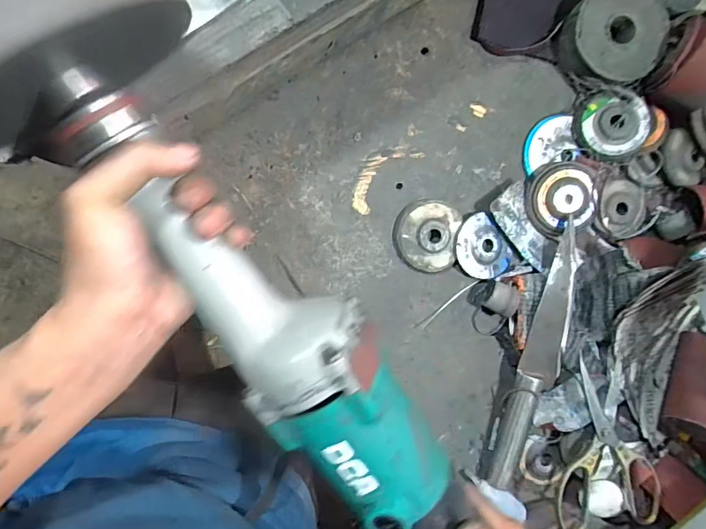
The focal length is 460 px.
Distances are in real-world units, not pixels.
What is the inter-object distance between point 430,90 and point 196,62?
27.2 centimetres

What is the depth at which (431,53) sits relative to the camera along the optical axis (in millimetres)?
514

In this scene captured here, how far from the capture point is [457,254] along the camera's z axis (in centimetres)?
52.4

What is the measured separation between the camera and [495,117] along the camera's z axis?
1.739 ft

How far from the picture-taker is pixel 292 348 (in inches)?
11.12

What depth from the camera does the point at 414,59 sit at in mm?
513

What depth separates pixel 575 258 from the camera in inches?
20.54

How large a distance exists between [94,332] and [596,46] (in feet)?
1.773

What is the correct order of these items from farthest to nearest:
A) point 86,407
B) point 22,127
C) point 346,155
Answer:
point 346,155 → point 22,127 → point 86,407

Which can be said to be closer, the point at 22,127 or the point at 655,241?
the point at 22,127

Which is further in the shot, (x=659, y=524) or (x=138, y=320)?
(x=659, y=524)

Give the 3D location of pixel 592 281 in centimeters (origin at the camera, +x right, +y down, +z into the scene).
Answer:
(27.4, 1.9, 52.9)

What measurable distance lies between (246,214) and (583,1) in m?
0.428

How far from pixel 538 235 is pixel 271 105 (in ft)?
1.101

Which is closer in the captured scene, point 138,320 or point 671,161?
point 138,320

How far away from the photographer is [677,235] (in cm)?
53.6

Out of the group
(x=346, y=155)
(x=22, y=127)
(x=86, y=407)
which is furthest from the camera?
(x=346, y=155)

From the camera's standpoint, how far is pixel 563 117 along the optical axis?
0.537 metres

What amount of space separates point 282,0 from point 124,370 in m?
0.286

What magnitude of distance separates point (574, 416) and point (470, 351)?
0.138m

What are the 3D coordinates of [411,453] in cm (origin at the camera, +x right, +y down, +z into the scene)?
(4.1, 13.2, 32.1)

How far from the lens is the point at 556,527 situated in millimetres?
517

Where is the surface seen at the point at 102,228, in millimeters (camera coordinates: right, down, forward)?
(-128, -18, 236)
